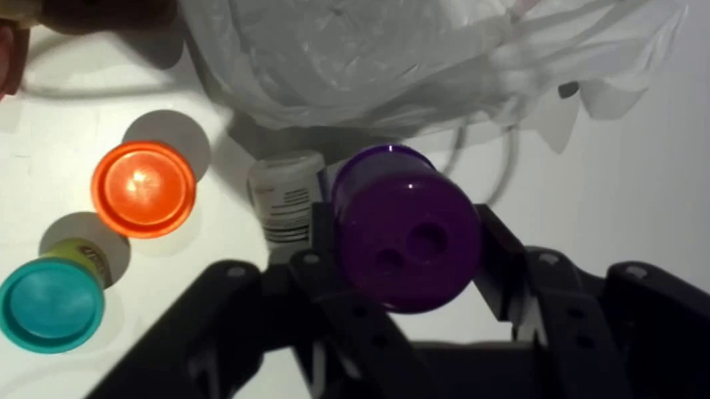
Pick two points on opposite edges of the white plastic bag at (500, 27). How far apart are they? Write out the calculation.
Actual size ~ 25.4 cm
Edges: (189, 27), (678, 27)
Apparent size = 678 - 189 = 489 px
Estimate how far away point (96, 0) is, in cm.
23.3
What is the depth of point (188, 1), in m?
0.252
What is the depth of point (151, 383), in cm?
8.4
